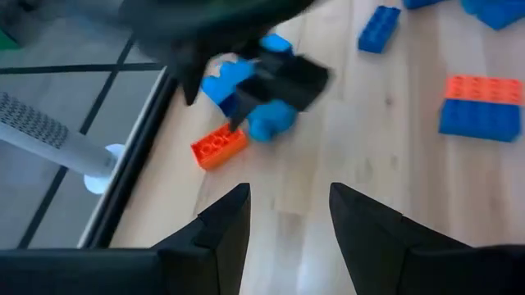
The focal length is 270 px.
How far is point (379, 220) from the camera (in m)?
0.07
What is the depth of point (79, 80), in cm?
194.5
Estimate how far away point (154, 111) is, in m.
0.37
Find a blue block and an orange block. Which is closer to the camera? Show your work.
Blue block: at (472, 119), depth: about 25.8 cm
Orange block: at (223, 143), depth: about 31.7 cm
Depths: 25.8 < 31.7
Answer: blue block
